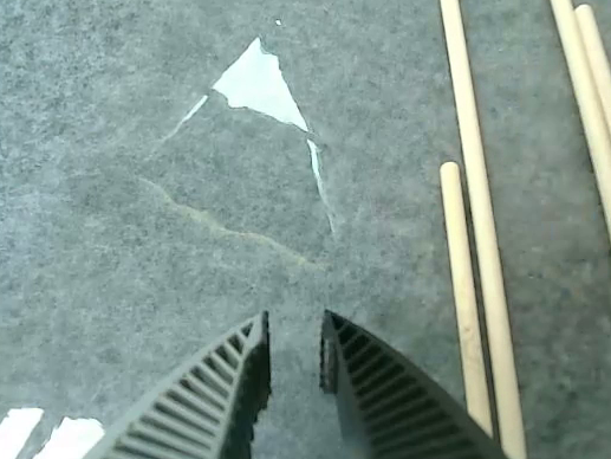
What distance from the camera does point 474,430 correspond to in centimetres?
8.9

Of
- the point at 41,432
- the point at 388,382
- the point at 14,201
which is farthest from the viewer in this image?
the point at 14,201

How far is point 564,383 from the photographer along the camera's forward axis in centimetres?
14.2

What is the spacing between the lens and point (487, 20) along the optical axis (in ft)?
0.576

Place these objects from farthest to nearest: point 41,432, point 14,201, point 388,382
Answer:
point 14,201
point 41,432
point 388,382

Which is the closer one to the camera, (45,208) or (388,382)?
(388,382)

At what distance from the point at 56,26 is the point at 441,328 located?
6.24 inches

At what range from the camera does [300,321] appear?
0.150 metres

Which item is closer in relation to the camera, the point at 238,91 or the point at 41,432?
the point at 41,432

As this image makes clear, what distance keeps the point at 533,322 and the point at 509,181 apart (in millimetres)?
42

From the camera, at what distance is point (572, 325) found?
0.146 meters

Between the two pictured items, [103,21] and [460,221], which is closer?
[460,221]

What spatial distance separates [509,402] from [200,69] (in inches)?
5.35

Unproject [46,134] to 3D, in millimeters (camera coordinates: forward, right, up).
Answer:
(171, -82, 30)

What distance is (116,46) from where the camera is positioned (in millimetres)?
180

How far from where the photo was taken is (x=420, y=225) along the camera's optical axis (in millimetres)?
156

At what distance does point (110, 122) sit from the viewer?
172 millimetres

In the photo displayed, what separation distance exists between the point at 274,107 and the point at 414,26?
5.3 centimetres

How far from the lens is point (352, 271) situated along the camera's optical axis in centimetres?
15.3

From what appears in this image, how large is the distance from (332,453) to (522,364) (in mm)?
56

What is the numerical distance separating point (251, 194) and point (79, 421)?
79mm

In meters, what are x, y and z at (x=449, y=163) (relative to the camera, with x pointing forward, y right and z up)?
(0.159, 0.043, 0.020)

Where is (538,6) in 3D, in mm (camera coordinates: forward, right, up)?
(176, 76, 73)
